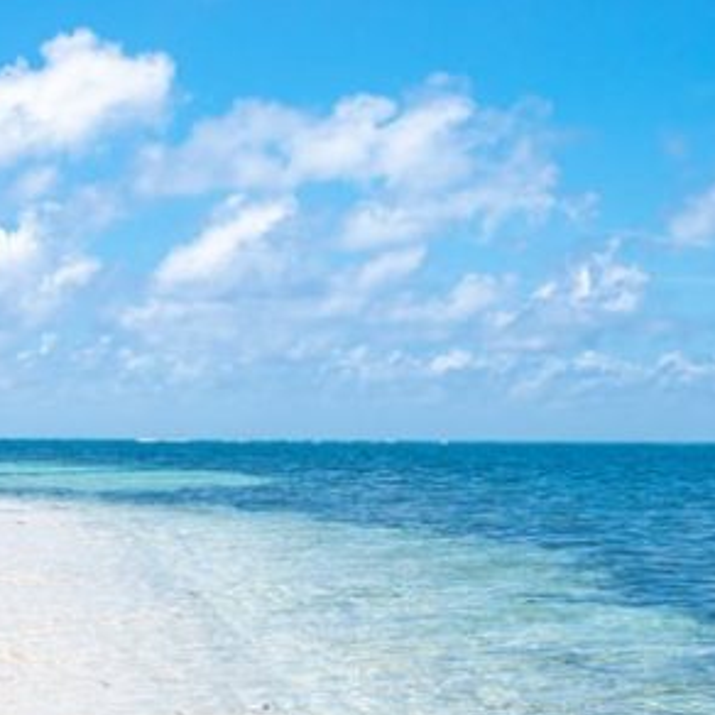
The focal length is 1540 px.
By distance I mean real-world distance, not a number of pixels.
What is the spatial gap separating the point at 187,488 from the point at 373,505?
1105 centimetres

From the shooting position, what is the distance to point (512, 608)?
1565 centimetres

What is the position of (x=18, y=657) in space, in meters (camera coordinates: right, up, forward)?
(-2.37, -2.10, 10.56)

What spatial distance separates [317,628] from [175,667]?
2.91m

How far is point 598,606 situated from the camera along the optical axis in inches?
640

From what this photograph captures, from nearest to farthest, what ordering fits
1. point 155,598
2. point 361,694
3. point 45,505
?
point 361,694, point 155,598, point 45,505

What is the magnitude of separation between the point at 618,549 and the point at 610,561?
2631 millimetres

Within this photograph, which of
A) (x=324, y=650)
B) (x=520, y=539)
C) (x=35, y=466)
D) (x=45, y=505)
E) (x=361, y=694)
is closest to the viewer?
(x=361, y=694)

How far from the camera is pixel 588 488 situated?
54817 millimetres

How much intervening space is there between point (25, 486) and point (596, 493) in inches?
715

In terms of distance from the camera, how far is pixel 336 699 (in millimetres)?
9807

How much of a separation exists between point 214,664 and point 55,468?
57.6m

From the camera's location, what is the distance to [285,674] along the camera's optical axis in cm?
1074

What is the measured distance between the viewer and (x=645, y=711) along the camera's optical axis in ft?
32.6

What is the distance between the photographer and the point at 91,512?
30.0 meters

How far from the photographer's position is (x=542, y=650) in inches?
495

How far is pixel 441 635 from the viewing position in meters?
13.3

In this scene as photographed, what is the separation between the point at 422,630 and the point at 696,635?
8.40ft

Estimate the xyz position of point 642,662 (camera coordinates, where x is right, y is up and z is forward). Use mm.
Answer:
(2213, -2386, 12237)

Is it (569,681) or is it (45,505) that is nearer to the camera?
(569,681)

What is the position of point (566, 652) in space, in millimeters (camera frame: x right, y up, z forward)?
(1668, -2374, 12524)

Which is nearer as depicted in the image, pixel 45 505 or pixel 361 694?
pixel 361 694

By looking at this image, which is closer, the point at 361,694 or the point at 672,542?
the point at 361,694
